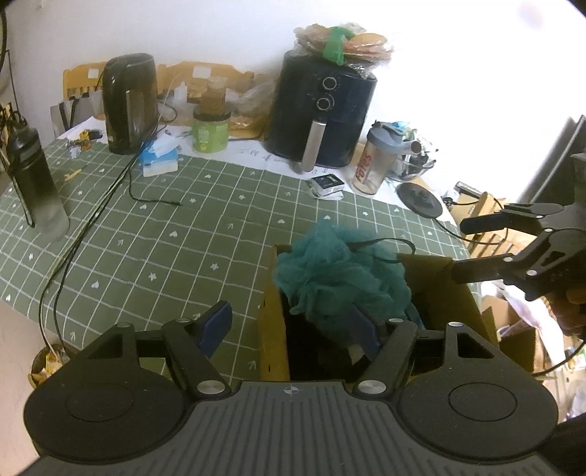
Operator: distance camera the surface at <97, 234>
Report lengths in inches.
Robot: ~16.2 in
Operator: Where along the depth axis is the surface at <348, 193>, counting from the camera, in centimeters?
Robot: ~64.5 cm
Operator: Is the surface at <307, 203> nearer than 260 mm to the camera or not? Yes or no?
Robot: no
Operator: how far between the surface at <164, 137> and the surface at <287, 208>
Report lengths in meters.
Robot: ~0.339 m
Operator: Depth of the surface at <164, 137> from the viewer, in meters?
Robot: ~0.559 m
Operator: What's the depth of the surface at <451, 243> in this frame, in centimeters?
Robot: ~61.4 cm
